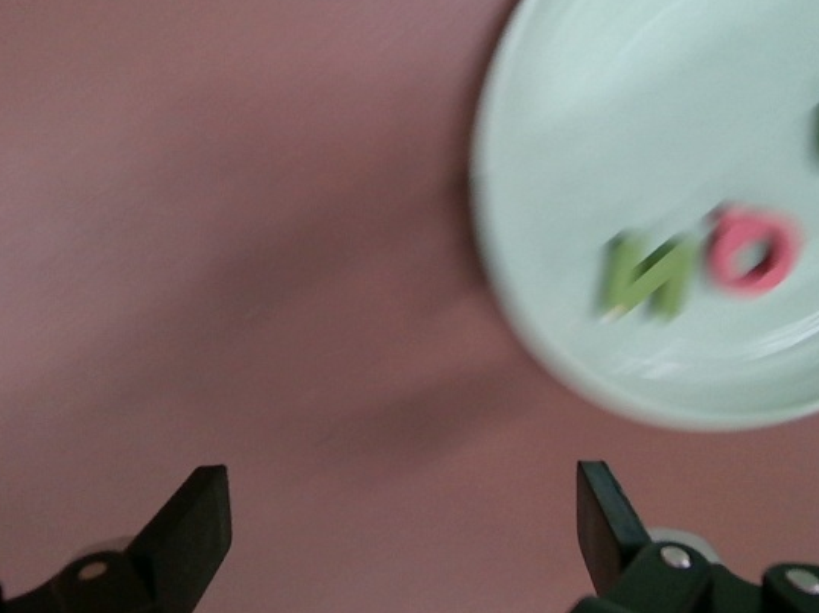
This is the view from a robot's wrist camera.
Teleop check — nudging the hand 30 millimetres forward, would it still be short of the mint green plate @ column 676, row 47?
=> yes
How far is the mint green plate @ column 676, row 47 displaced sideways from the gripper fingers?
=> right by 0.09 metres
